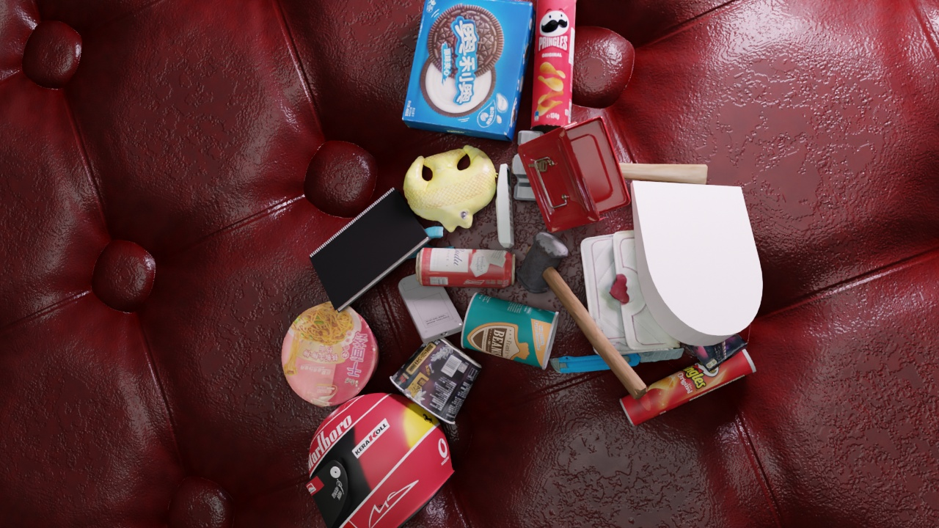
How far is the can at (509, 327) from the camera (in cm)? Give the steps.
Endpoints: (464, 318), (553, 341)
Actual size ≈ 15.6 cm
Size in pixels = √((553 − 464)² + (341 − 318)²) = 92 px
Focal length ≈ 670 px
Distance from the camera = focal length × actual size / size in pixels = 670 × 15.6 / 92 = 113.6 cm
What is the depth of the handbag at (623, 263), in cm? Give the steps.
Endpoints: (596, 236), (644, 352)
Actual size ≈ 20.5 cm
Size in pixels = √((644 − 596)² + (352 − 236)²) = 126 px
Distance from the camera = focal length × actual size / size in pixels = 670 × 20.5 / 126 = 109.0 cm
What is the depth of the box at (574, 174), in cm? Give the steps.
Endpoints: (558, 128), (593, 222)
Actual size ≈ 16.3 cm
Size in pixels = √((593 − 558)² + (222 − 128)²) = 100 px
Distance from the camera = focal length × actual size / size in pixels = 670 × 16.3 / 100 = 109.2 cm
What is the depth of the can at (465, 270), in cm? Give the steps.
Endpoints: (415, 266), (515, 269)
Actual size ≈ 17.3 cm
Size in pixels = √((515 − 415)² + (269 − 266)²) = 100 px
Distance from the camera = focal length × actual size / size in pixels = 670 × 17.3 / 100 = 115.9 cm
